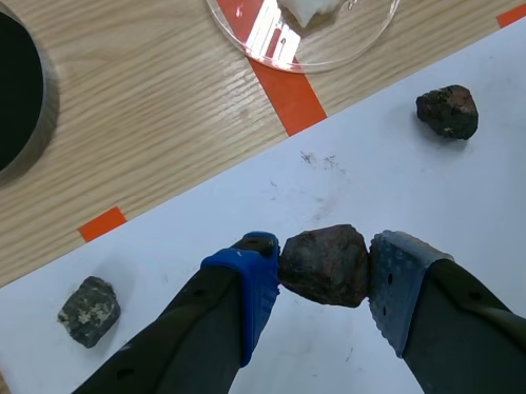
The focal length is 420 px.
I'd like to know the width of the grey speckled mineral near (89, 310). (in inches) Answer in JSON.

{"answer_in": 1.1}

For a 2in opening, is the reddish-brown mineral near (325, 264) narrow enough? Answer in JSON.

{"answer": true}

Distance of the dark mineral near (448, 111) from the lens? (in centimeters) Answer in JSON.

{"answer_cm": 17.3}

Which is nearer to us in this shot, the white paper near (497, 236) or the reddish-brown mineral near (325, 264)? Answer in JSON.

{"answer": "reddish-brown mineral"}

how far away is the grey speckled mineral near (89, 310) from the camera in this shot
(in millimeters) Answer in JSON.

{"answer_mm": 161}

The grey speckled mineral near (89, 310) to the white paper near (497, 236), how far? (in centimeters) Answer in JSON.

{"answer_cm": 18.2}

